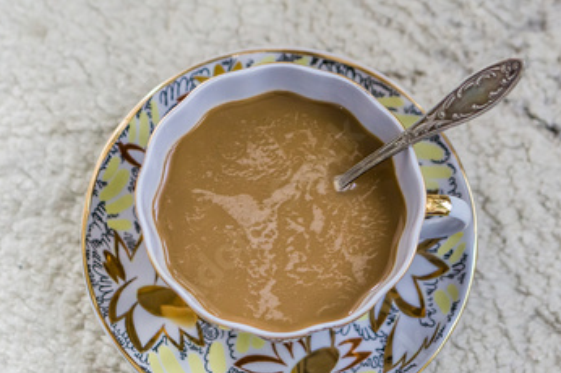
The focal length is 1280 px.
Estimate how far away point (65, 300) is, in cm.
46.6
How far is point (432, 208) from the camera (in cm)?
40.9
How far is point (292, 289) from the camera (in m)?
0.415
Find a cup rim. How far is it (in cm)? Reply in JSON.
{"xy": [154, 192], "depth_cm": 41.8}
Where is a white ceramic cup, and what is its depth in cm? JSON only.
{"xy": [316, 93], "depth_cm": 42.4}
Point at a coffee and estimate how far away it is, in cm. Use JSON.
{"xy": [279, 214], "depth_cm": 41.6}
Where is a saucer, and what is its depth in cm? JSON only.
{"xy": [248, 357], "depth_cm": 44.6}
